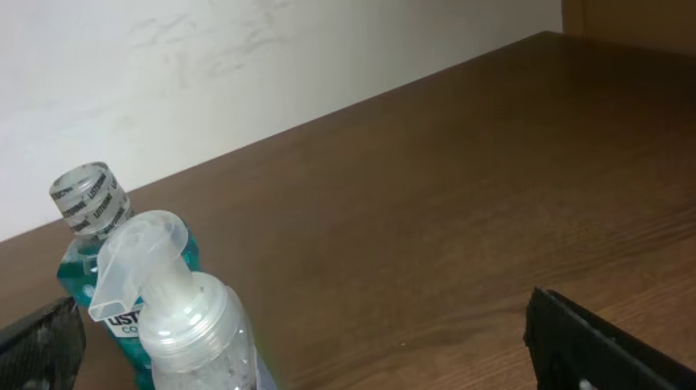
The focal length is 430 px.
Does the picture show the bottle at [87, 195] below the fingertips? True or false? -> False
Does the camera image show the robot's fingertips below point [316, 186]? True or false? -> True
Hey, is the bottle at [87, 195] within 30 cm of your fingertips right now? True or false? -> True
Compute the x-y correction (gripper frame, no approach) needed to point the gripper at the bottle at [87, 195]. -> 10.1 cm left, then 3.3 cm down
